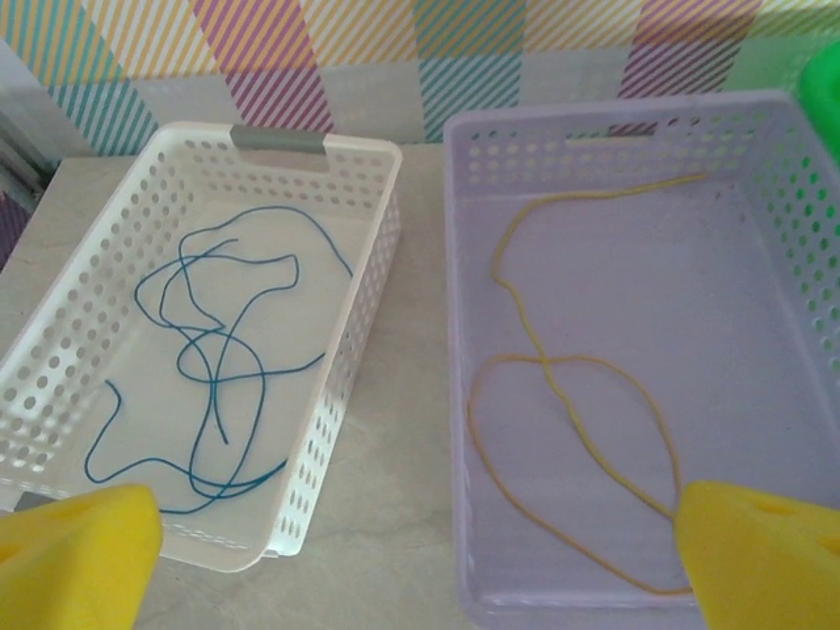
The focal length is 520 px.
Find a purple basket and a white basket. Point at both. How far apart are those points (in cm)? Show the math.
Purple basket: pixel (453, 328), depth: about 30.1 cm
White basket: pixel (374, 250), depth: about 34.6 cm
Offset in the image plane: about 7.1 cm
Depth offset = 34.6 - 30.1 = 4.5 cm
Straight-line distance = sqrt(offset in the image plane^2 + depth offset^2) = sqrt(7.1^2 + 4.5^2) = 8.4 cm
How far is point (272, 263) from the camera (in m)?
0.436
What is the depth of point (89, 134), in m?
0.522
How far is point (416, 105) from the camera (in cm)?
47.6
